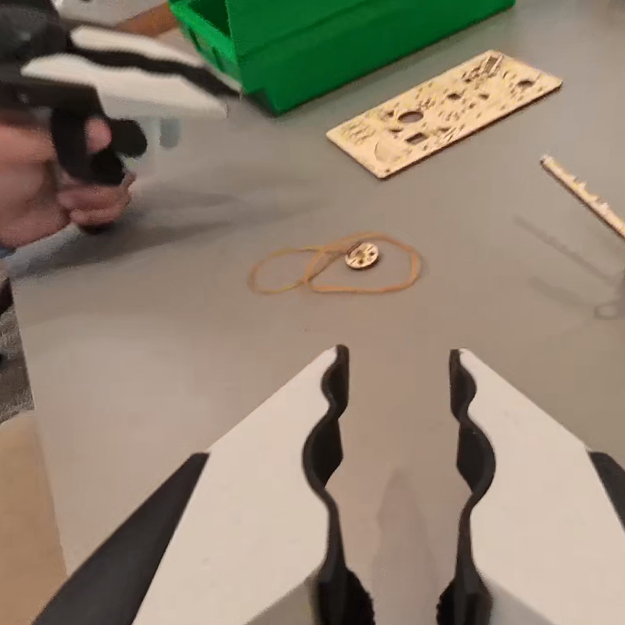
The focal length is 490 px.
Guess how far the spot at pixel (613,22) is from the lens. Tell me briefly. Depth: 17.2 inches.
Let me check the distance from the small wooden disc seen at (363,256) to the spot at pixel (111,431). Tell me briefly. ~6.8 inches
How far does the camera sit from the small wooden disc seen at (363,256)? Tell me briefly. I'd say 12.4 inches.
The spot at pixel (157,621) — depth? Tell me briefly. Looks like 2.5 inches.
distance from the spot at pixel (276,345) to the spot at pixel (521,123)? Tell me briefly. About 9.8 inches apart.
Is the distance from the camera to the spot at pixel (521,123) greater than the distance to the spot at pixel (457,228)? yes
